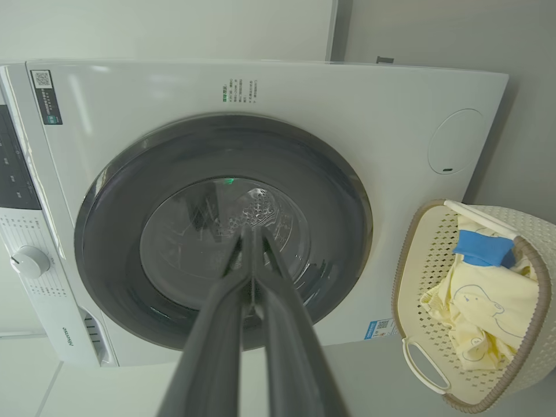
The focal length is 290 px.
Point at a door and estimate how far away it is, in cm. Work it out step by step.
Pixel: (114, 220)
Edge pixels: (75, 255), (367, 197)
Span in the image = √((367 − 75)² + (255 − 197)²) = 298 px
Physical span ≈ 42.6 cm
Depth = focal length × physical span / span in the image = 290 × 42.6 / 298 = 41.5 cm
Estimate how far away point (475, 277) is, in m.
0.391
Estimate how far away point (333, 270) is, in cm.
48.6
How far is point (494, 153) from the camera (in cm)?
45.0
